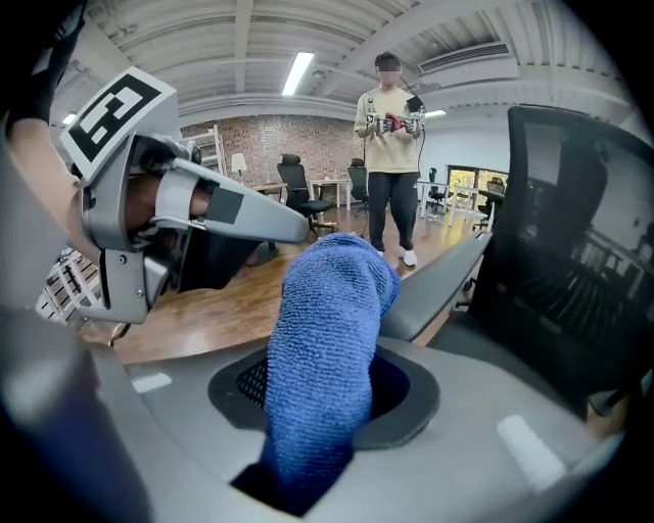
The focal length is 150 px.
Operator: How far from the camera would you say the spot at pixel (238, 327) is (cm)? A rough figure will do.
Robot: 84 cm
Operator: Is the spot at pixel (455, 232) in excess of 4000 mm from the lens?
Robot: No
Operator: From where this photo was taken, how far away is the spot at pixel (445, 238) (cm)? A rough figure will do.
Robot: 187 cm
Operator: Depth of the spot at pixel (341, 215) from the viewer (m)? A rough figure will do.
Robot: 3.24 m
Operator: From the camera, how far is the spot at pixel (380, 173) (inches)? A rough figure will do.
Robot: 43 in
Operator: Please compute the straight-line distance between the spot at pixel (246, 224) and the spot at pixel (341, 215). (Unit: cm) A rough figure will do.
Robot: 331 cm
